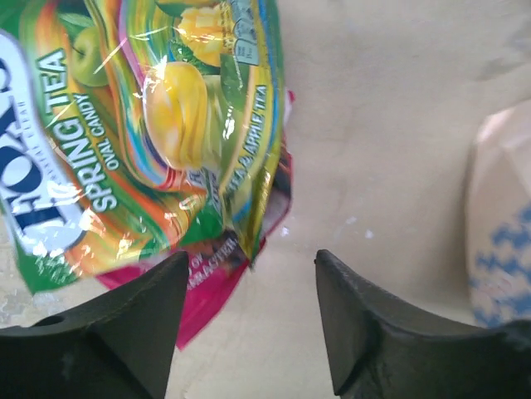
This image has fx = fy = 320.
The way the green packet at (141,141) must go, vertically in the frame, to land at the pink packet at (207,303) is down.
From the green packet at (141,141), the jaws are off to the right as seen in the photo.
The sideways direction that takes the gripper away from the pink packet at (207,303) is right.
